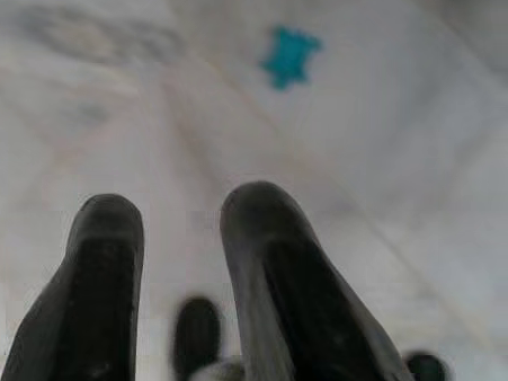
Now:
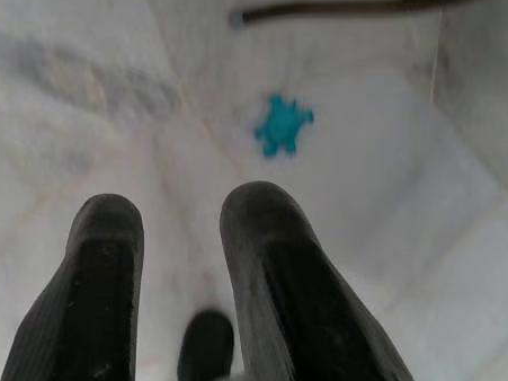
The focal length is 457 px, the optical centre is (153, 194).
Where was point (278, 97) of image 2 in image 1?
[283, 29]
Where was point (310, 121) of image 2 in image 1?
[317, 49]
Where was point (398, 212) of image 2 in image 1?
[414, 130]
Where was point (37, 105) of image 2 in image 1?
[48, 64]
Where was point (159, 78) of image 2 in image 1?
[163, 25]
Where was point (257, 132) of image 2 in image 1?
[265, 66]
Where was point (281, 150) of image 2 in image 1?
[290, 81]
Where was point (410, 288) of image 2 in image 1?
[434, 202]
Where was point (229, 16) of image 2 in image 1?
out of view
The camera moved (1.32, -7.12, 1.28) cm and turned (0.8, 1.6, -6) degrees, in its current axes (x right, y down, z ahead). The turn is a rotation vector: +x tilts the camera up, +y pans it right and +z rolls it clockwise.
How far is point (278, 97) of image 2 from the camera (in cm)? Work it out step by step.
Same point in image 1: (283, 29)
Lens distortion: small
Corrected for the turn = (283, 29) rotated by (-0.8, -1.6, 6) degrees = (285, 51)
Disparity in y = 51 − 97 = -46 px
Pixels from centre = 51 − 194 = -143 px
Depth = (focal length × move down − pixels from centre × move ahead) / disparity = (457 × (-7.12) − (-143) × 1.28) / (-46) = (-3253.84 − (-183.04)) / (-46) = -3070.8 / (-46) = 66.8 cm
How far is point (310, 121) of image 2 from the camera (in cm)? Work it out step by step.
Same point in image 1: (317, 49)
Lens distortion: small
Corrected for the turn = (317, 49) rotated by (-0.8, -1.6, 6) degrees = (316, 74)
Disparity in y = 74 − 121 = -47 px
Pixels from centre = 74 − 194 = -120 px
Depth = (focal length × move down − pixels from centre × move ahead) / disparity = (457 × (-7.12) − (-120) × 1.28) / (-47) = (-3253.84 − (-153.6)) / (-47) = -3100.24 / (-47) = 66.0 cm
